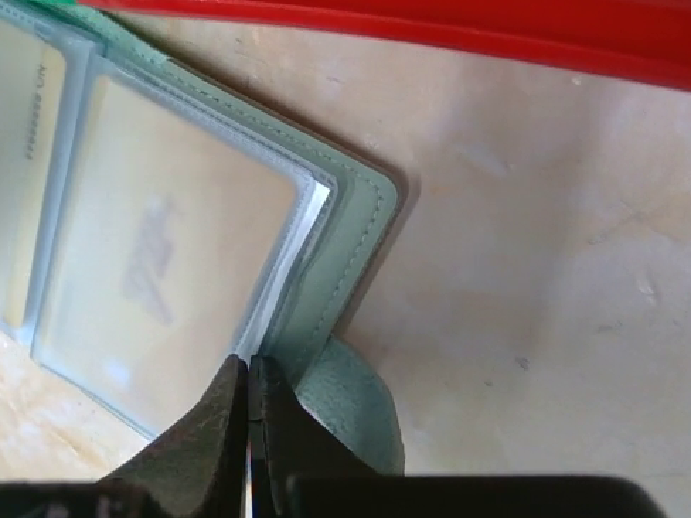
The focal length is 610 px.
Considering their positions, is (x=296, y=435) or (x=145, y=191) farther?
(x=145, y=191)

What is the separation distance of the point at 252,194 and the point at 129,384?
0.236 feet

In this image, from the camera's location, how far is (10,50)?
0.145 m

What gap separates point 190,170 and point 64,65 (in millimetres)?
41

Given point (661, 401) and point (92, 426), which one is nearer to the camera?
point (661, 401)

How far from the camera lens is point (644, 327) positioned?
119 mm

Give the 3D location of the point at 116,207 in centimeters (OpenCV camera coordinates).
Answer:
(-5.7, -1.3, 14.9)

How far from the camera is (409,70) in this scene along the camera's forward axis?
11.9 centimetres

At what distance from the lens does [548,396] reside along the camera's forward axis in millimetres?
130

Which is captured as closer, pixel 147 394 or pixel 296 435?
pixel 296 435

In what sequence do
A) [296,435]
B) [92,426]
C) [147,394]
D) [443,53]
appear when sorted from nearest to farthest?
[296,435], [443,53], [147,394], [92,426]

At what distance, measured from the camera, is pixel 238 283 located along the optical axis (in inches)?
5.63

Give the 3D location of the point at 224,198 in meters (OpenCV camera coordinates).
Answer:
(-0.028, -0.014, 0.137)

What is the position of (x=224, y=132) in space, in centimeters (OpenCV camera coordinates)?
(-2.7, -2.8, 13.2)

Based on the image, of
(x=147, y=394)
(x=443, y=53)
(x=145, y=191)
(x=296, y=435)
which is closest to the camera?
(x=296, y=435)

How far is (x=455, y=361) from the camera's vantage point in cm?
13.5

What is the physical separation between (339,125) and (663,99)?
5.7 centimetres

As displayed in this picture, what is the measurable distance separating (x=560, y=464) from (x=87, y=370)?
0.128m

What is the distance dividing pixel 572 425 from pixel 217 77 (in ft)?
0.344

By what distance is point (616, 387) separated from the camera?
4.89 inches

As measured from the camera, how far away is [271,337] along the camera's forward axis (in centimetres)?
14.4

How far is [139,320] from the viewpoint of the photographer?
0.517 feet

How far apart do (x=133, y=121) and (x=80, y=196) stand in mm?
28
